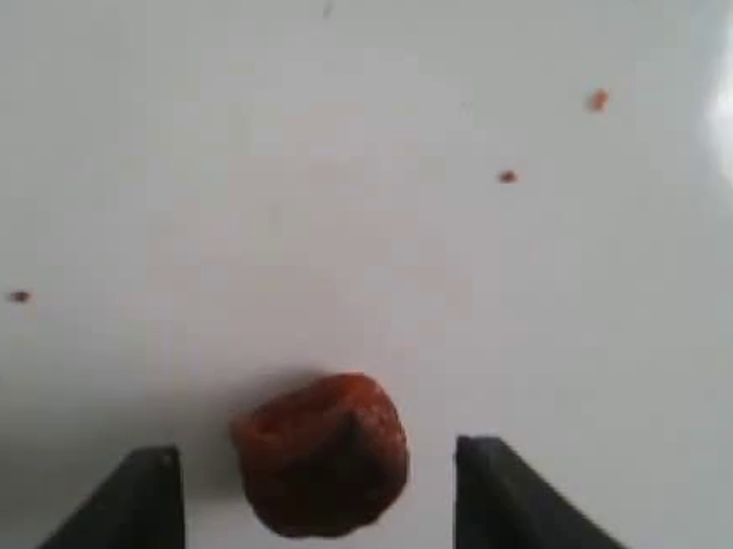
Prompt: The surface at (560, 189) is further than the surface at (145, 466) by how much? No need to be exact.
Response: The depth of the surface at (560, 189) minus the depth of the surface at (145, 466) comes out to 4 cm.

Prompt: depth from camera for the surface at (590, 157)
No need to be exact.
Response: Relative to the camera, the surface at (590, 157) sits at a depth of 15 cm.

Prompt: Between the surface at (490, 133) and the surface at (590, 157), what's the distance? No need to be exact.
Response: A string stretched from the surface at (490, 133) to the surface at (590, 157) would measure 2 cm.

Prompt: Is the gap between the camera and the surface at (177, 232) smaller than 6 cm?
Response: No

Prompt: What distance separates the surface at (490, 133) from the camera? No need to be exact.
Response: Seen from the camera, the surface at (490, 133) lies at a depth of 14 cm.

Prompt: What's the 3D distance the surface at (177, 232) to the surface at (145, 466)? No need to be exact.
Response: The direct distance between the surface at (177, 232) and the surface at (145, 466) works out to 4 cm.

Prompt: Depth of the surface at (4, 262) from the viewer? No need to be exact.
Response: From the lens, the surface at (4, 262) is about 12 cm away.

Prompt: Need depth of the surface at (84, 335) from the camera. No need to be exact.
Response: The surface at (84, 335) sits 13 cm from the camera.

